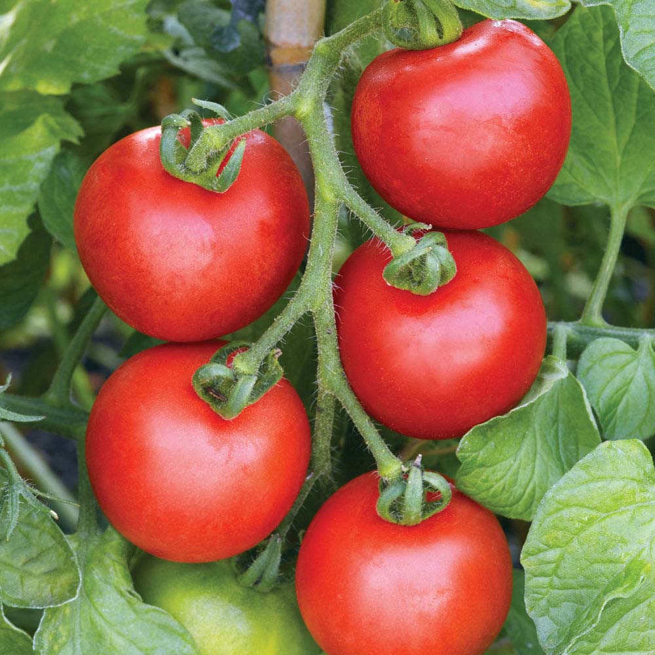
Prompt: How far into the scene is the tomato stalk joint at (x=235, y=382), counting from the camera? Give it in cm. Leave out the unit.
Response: 36.3

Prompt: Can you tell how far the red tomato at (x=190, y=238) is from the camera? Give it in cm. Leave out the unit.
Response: 35.9

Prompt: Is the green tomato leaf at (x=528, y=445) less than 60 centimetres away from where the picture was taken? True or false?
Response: True

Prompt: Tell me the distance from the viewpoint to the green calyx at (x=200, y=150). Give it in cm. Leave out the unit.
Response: 35.0

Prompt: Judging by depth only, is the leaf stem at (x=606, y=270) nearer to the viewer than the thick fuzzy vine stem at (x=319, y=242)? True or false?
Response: False

